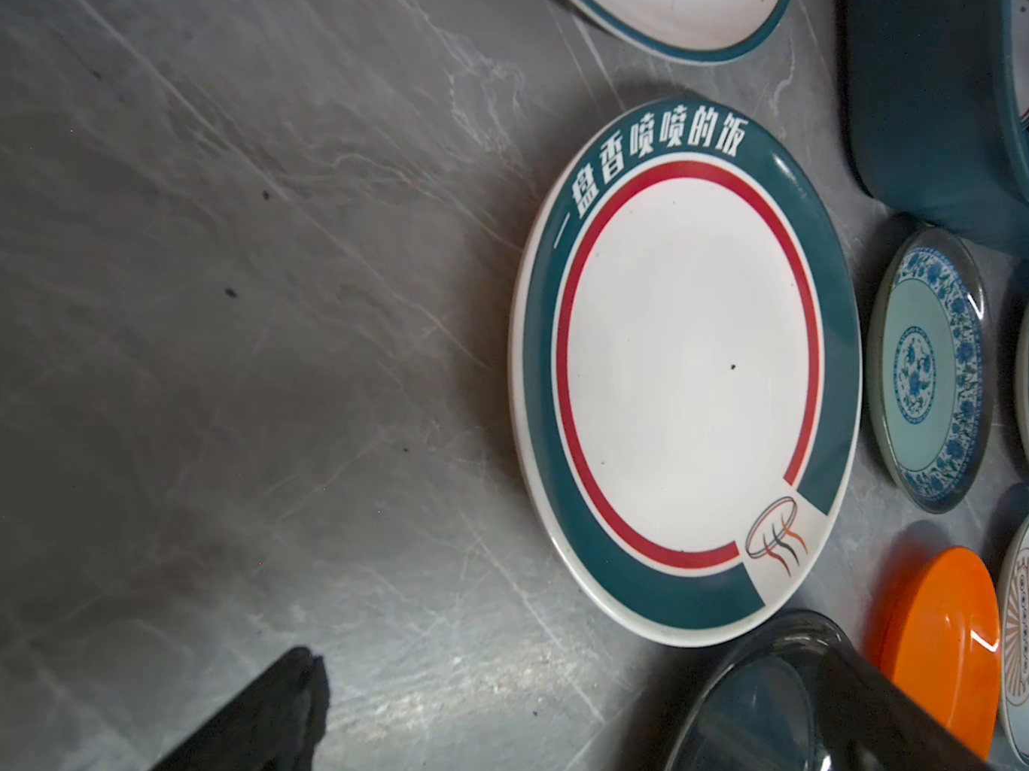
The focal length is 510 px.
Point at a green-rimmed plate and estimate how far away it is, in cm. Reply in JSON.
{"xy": [686, 322], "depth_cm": 19.6}
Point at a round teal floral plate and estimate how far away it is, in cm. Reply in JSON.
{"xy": [927, 325], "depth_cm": 31.3}
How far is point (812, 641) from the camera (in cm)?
21.7
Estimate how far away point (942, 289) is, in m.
0.318
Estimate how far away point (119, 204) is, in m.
0.107
